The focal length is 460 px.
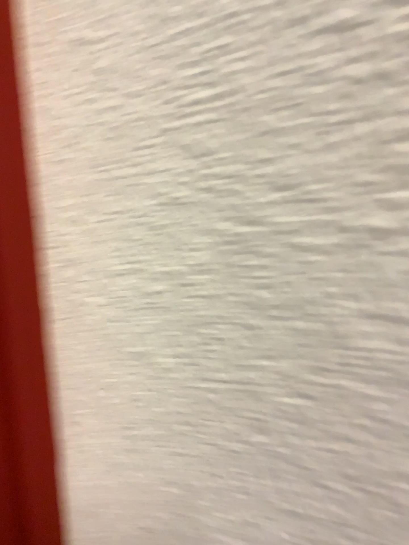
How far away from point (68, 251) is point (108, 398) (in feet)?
0.32

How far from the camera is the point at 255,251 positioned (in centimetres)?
20

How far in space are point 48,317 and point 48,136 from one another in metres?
0.12

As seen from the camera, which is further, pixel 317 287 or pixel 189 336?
pixel 189 336

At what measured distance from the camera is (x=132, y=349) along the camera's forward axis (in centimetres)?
26

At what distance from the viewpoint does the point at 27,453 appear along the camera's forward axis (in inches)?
14.0

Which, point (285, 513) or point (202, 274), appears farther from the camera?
point (202, 274)

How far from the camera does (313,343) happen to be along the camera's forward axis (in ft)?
0.59

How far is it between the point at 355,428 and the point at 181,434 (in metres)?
0.10

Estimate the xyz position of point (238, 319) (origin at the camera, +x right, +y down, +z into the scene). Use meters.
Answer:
(0.02, 0.02, 0.20)

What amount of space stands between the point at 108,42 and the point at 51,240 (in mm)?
131

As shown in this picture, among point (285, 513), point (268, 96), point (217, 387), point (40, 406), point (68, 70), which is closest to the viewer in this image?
point (285, 513)

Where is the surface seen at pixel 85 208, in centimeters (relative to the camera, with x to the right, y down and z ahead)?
(-7, -3, 27)

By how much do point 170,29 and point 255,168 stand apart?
8cm

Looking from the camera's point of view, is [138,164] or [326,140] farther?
[138,164]

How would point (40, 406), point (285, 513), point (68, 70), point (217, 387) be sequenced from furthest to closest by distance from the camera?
point (40, 406) → point (68, 70) → point (217, 387) → point (285, 513)

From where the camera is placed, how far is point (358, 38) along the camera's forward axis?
0.56 ft

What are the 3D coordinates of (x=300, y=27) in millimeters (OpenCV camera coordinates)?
(37, -91, 173)

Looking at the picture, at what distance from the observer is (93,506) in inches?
11.6

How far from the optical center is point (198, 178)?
0.21 metres

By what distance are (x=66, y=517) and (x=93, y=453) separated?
0.06 meters

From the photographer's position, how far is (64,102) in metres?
0.26

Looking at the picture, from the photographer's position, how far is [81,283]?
28 cm
